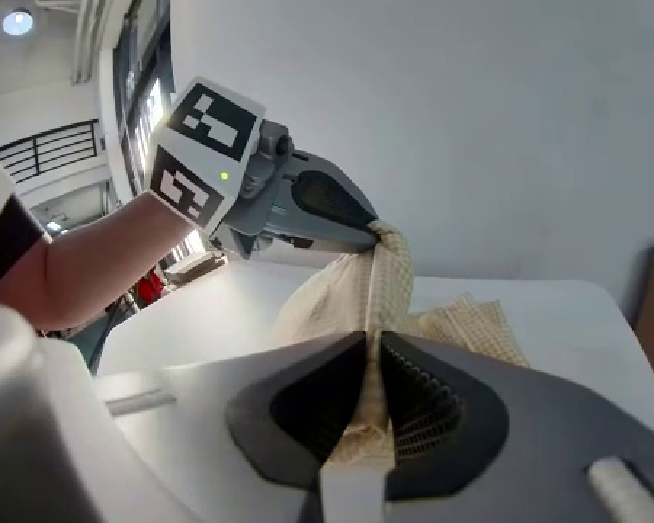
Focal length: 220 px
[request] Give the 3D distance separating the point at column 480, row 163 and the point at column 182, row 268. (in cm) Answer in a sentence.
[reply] The 3D distance between the point at column 480, row 163 and the point at column 182, row 268 comes to 113.6 centimetres.
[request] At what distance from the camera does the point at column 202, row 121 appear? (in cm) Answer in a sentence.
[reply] In camera coordinates, the point at column 202, row 121 has a depth of 12.4 centimetres.
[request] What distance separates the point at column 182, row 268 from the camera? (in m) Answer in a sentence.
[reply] From where the picture was taken, the point at column 182, row 268 is about 0.939 metres away.
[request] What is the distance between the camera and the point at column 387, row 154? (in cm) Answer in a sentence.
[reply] The point at column 387, row 154 appears at a camera distance of 41.9 centimetres.
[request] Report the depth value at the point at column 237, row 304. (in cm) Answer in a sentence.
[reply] The range from the camera to the point at column 237, row 304 is 53.0 centimetres.
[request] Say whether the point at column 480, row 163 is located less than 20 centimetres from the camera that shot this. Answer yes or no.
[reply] No
